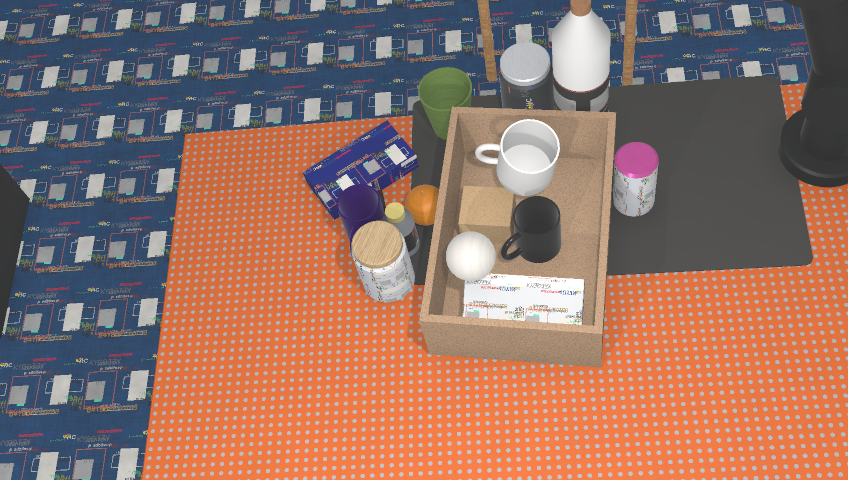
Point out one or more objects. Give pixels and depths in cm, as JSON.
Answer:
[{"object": "jar", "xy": [526, 77], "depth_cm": 171.8}]

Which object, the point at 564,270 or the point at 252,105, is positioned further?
the point at 252,105

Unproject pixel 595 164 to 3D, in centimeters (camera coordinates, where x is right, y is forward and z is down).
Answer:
(28.3, 178.8, -12.5)

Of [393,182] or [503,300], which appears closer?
[503,300]

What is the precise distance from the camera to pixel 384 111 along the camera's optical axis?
3.08m

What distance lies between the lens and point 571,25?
1588 millimetres

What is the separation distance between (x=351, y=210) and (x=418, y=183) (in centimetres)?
13.7

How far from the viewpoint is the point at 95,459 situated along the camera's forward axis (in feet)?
8.75

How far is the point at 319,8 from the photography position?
330.5cm

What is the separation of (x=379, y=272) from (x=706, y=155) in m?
0.58

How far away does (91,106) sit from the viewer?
3229 mm

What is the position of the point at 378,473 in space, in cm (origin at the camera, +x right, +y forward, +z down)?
(-6.6, 157.9, 34.0)

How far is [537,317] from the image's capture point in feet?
5.29

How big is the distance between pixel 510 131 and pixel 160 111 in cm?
178.4

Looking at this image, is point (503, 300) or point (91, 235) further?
point (91, 235)

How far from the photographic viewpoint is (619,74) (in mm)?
3038

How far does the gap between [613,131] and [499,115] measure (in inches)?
7.15

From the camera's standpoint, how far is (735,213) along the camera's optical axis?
1.71 meters
